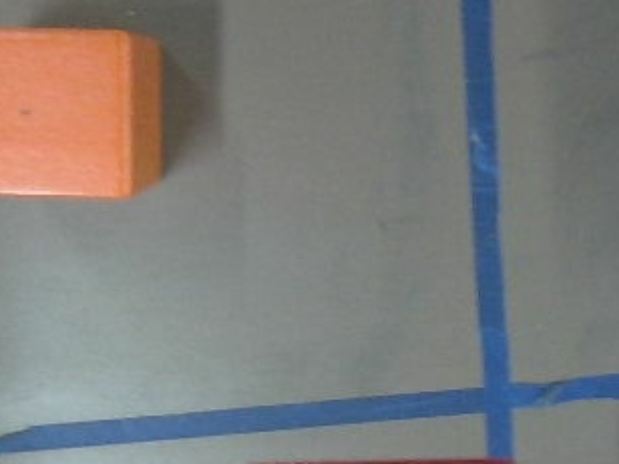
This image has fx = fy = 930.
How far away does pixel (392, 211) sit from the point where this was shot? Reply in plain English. About 0.33 meters.
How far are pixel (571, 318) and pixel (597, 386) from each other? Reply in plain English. Close to 0.03 meters.
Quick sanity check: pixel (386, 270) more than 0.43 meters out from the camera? no
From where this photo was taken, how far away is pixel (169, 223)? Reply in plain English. I'd estimate 0.33 meters.
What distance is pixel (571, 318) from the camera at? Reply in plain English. It's about 0.33 meters away.
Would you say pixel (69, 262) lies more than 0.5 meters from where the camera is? no
